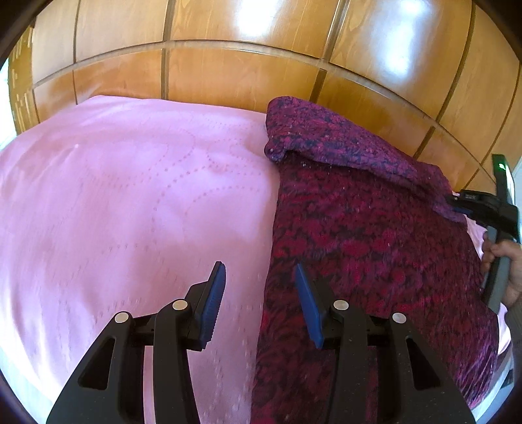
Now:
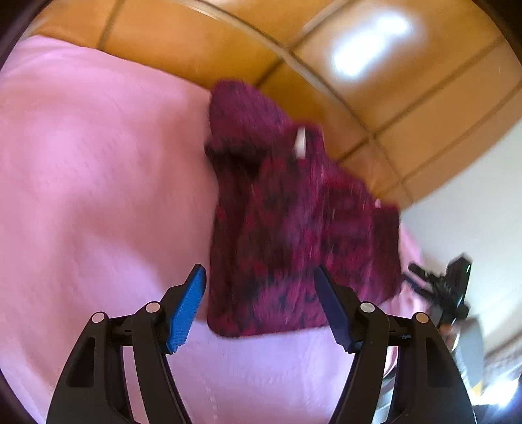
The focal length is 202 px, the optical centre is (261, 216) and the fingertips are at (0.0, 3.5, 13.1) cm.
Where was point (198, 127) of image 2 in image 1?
[262, 141]
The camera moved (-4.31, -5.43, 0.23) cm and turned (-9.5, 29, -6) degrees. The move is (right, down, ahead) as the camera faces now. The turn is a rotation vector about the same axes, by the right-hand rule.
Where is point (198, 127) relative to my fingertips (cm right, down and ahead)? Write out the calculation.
In image 1: (262, 141)
Lens distortion: too large to triangulate
Estimated depth ≈ 25.6 cm
Right of the camera ≈ -9.0 cm
Down from the camera ≈ -12.6 cm
From the fingertips = (right, down, depth) − fingertips = (-9.0, -12.6, 25.6) − (0.0, 3.5, 13.1) = (-9.0, -16.1, 12.5) cm
Between the fingers? no
